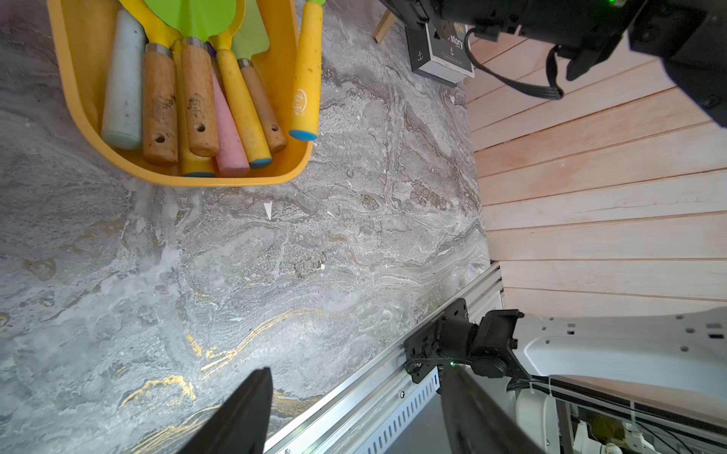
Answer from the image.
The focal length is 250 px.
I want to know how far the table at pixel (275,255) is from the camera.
0.282 m
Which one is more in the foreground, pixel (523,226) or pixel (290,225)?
Pixel (290,225)
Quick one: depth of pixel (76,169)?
0.189 m
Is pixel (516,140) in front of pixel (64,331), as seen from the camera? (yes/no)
No
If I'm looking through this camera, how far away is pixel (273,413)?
0.270 m
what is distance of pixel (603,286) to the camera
0.539 m
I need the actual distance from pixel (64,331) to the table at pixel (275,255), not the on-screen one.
0.161 m
